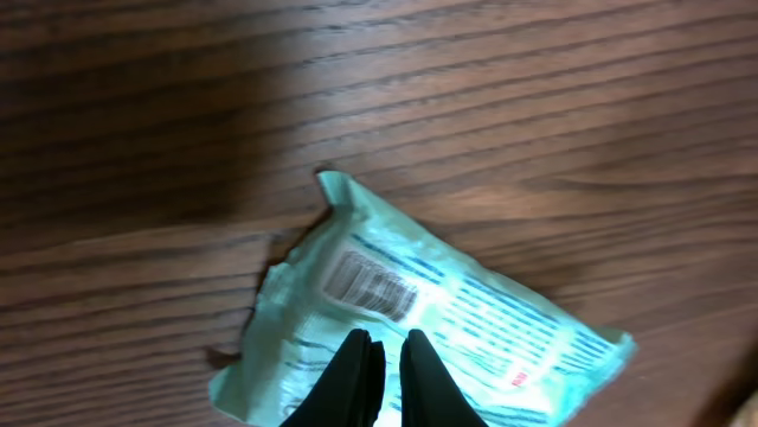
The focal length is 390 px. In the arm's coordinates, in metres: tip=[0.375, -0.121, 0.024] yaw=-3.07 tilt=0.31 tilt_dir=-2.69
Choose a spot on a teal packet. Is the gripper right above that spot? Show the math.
Teal packet: at (372, 276)
Where the gripper would land: (366, 326)
Gap right in the image ≈ 0.003 m
Gap up in the image ≈ 0.014 m
Image right, in the arm's axes = (cos(yaw), sin(yaw)) = (cos(-3.07), sin(-3.07)) = (-0.997, -0.072)
Image up, in the arm's axes = (-sin(yaw), cos(yaw)) = (0.072, -0.997)
Move = gap right · image right + gap up · image up = 0.003 · (-0.997, -0.072) + 0.014 · (0.072, -0.997) = (-0.002, -0.014) m
New position = tip + move = (0.375, -0.121) + (-0.002, -0.014) = (0.373, -0.135) m
Length of the move = √((-0.002)² + (-0.014)²) = 0.014 m
Lined up (within 0.02 m)? 0.014 < 0.02, so yes
